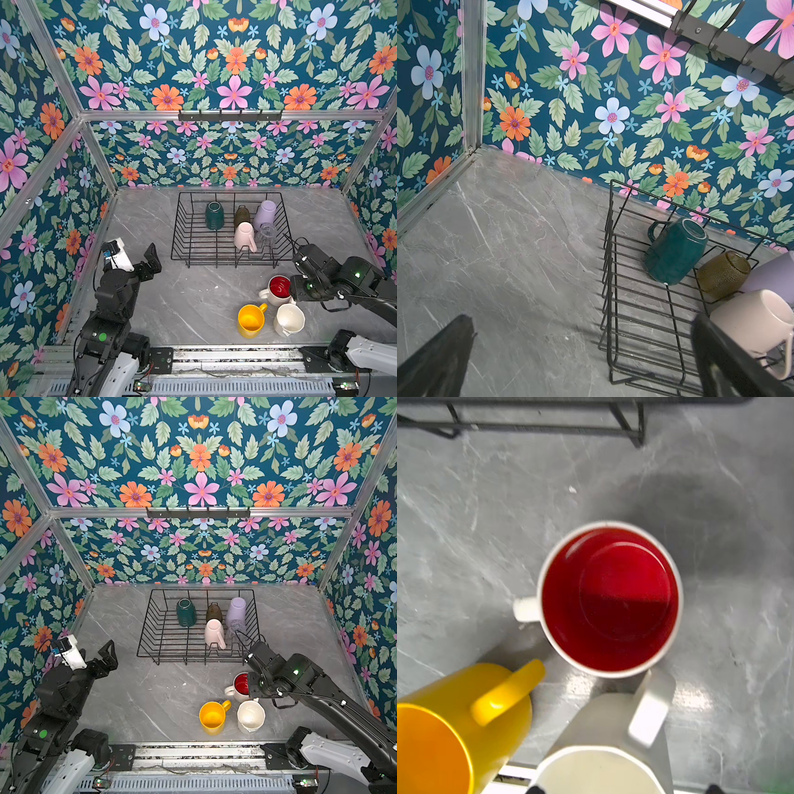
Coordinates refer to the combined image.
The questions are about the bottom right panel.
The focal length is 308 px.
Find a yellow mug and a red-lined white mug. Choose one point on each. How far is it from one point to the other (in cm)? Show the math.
Yellow mug: pixel (426, 759), depth ≈ 23.0 cm
Red-lined white mug: pixel (610, 600), depth ≈ 25.0 cm
Gap in the image plane ≈ 17.8 cm
Depth gap = 25.0 - 23.0 = 2.0 cm
Straight-line distance = √(gap in the image plane² + depth gap²) = √(17.8² + 2.0²) = 17.9 cm
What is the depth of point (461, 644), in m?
0.28
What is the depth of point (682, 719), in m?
0.27
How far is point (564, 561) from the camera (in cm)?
19.5
